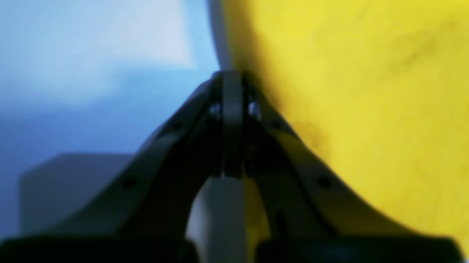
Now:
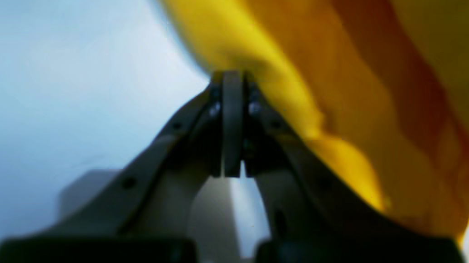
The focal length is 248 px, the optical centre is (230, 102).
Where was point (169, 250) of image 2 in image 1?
on the gripper
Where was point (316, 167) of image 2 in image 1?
on the gripper
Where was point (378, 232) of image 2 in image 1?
on the gripper
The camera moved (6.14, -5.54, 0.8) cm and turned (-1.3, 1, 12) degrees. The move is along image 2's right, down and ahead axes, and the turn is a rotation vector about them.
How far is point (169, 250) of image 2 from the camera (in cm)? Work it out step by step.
Same point in image 1: it moves with the camera, so can't triangulate
Depth ~ 3.8 cm
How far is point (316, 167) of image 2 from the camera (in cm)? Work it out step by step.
Same point in image 1: it moves with the camera, so can't triangulate
Depth ~ 6.8 cm
